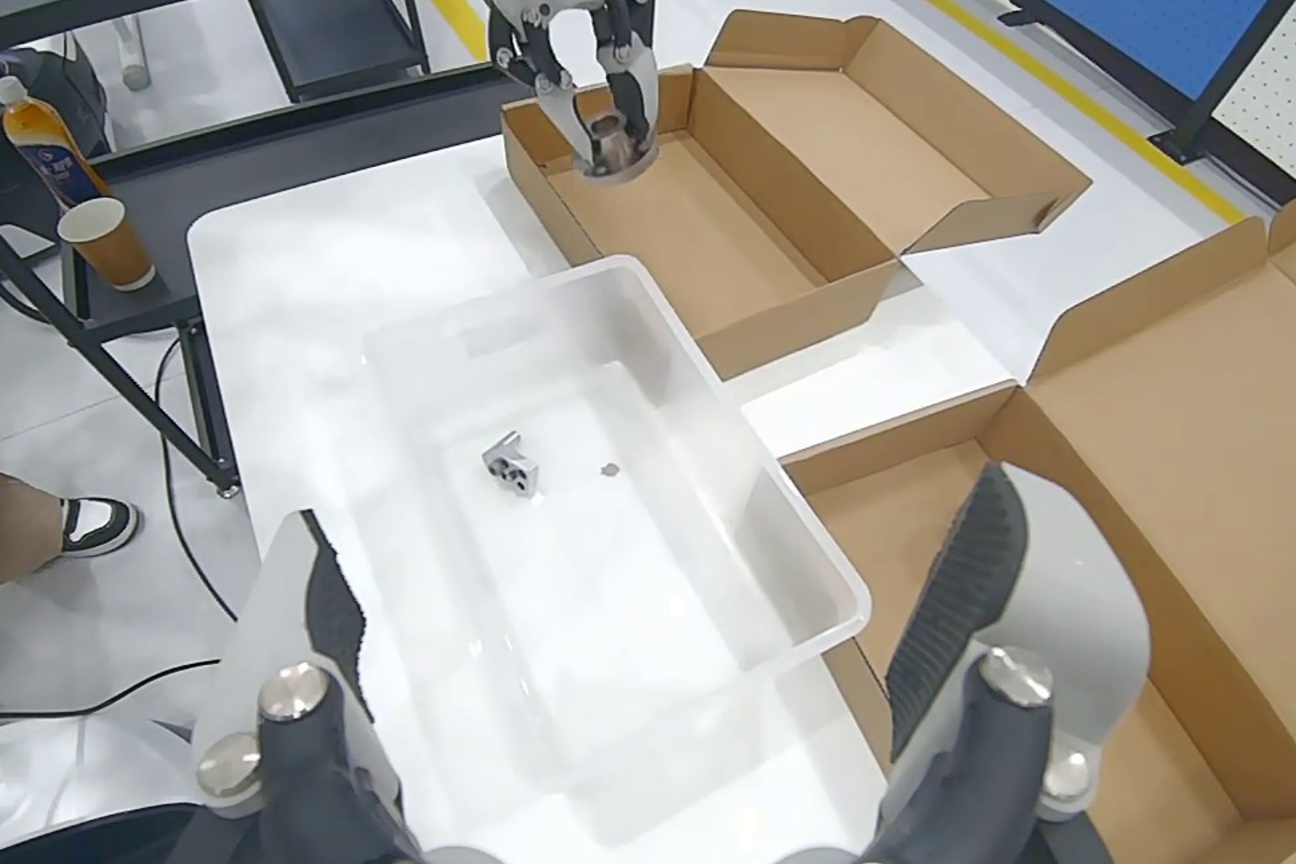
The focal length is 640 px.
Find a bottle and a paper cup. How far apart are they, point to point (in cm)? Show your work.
Bottle: at (32, 124), depth ≈ 72.1 cm
Paper cup: at (98, 227), depth ≈ 73.4 cm
Difference across the image ≈ 15.2 cm
Depth difference = 73.4 − 72.1 = 1.3 cm
Total distance = √(difference across the image² + depth difference²) = √(15.2² + 1.3²) = 15.3 cm
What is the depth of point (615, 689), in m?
0.395
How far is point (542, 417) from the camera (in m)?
0.486
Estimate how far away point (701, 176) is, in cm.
64.2
